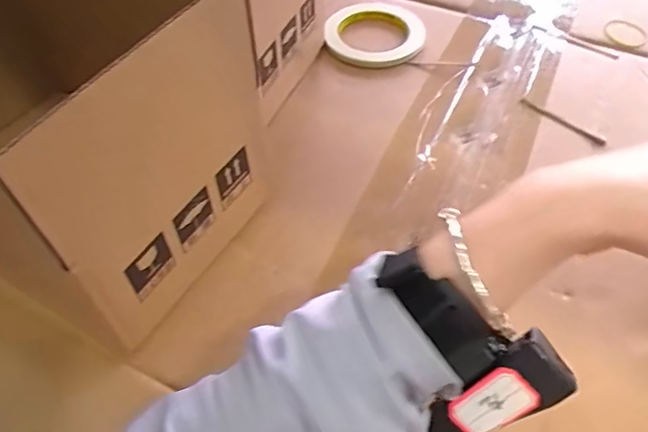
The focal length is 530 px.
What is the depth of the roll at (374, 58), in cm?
60.3
